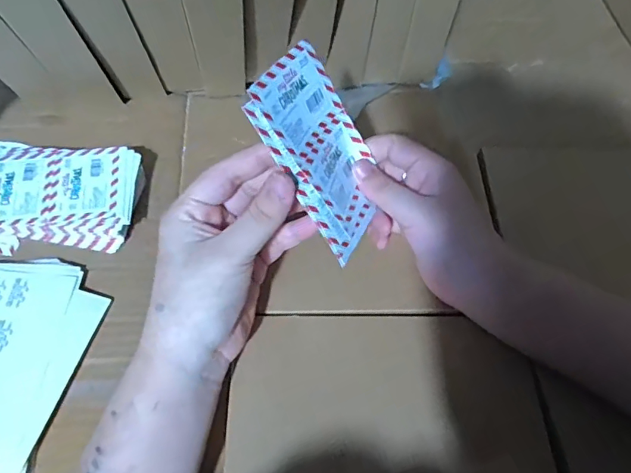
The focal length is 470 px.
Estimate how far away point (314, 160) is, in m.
0.288
